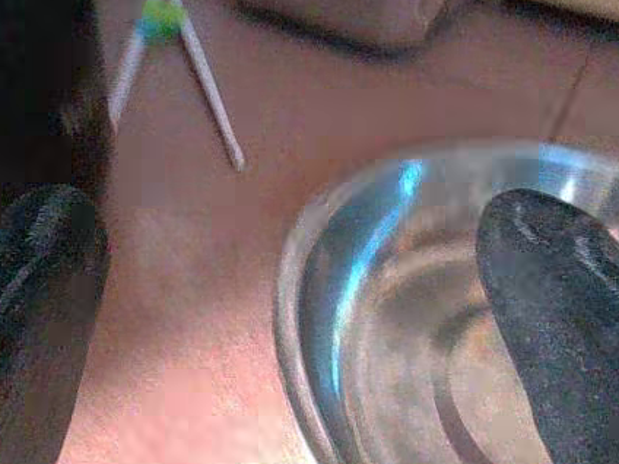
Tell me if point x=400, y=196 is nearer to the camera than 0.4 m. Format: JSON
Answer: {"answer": true}
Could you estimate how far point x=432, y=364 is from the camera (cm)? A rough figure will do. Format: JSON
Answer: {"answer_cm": 17}
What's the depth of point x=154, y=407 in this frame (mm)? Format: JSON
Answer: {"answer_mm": 151}
